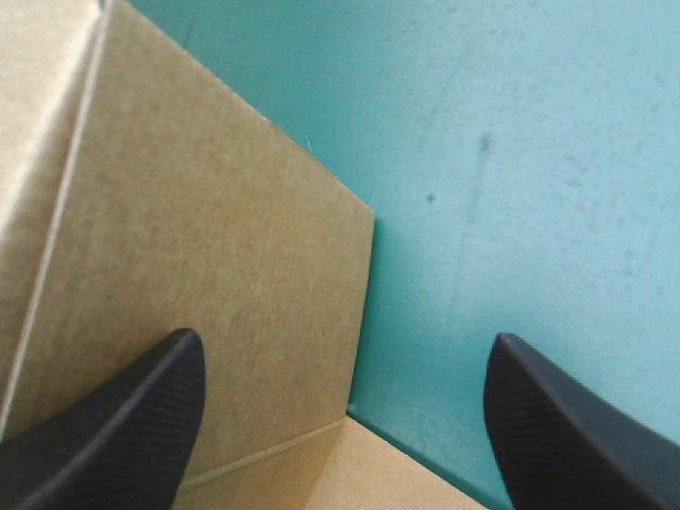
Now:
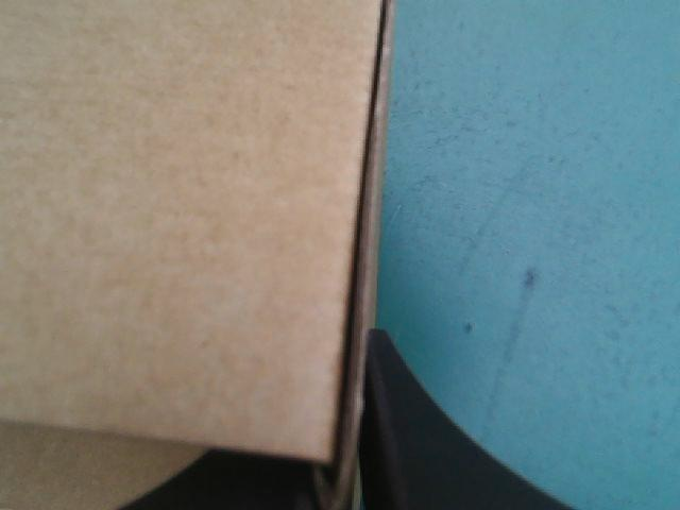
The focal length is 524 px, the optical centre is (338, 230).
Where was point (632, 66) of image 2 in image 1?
out of view
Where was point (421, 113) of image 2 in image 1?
[371, 18]
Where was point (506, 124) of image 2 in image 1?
[448, 11]
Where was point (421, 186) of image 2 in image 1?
[377, 80]
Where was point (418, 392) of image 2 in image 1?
on the gripper
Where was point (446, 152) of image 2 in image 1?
[397, 46]
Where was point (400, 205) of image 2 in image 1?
[359, 100]
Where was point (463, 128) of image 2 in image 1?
[410, 22]
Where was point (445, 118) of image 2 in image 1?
[393, 17]
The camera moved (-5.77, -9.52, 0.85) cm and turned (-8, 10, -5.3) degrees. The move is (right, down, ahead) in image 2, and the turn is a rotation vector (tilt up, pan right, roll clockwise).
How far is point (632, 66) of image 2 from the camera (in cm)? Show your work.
Same point in image 1: out of view, so can't triangulate
Depth ≈ 24.4 cm
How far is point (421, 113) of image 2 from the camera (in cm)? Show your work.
Same point in image 1: (371, 18)
Lens distortion: small
Corrected for the turn = (371, 18) rotated by (8, -10, 5.3) degrees = (303, -73)
Shift in y = -73 - 113 = -186 px
Pixels from centre = -73 - 230 = -303 px
Depth = (focal length · move down - pixels from centre · move ahead) / shift = (524 · (-9.52) - (-303) · 0.85) / (-186) = (-4988.48 - (-257.55)) / (-186) = -4730.93 / (-186) = 25.4 cm
